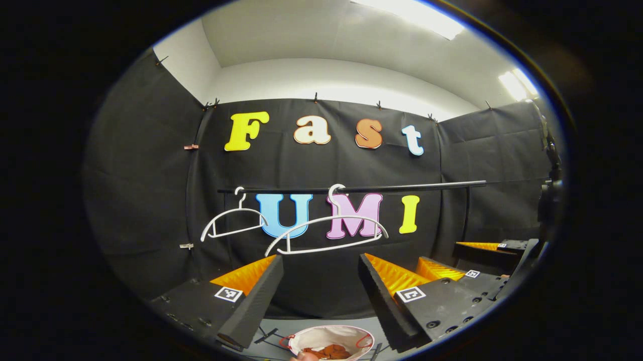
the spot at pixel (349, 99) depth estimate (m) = 1.120
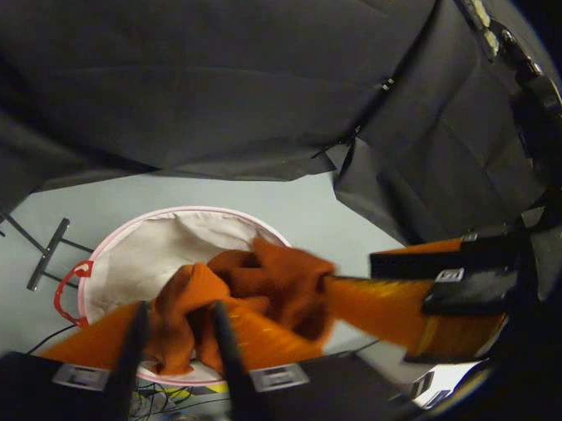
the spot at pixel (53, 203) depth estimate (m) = 0.734
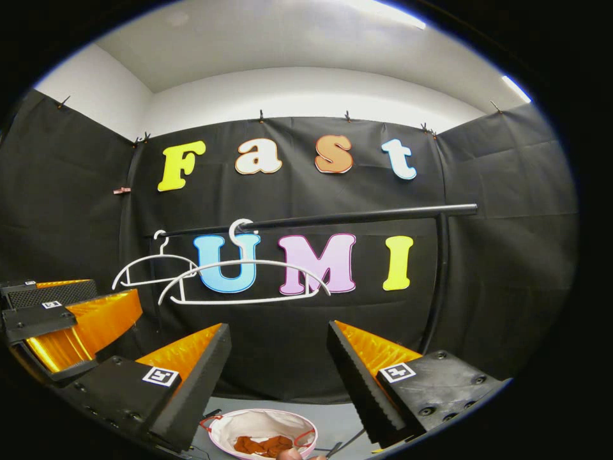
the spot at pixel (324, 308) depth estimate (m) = 0.946
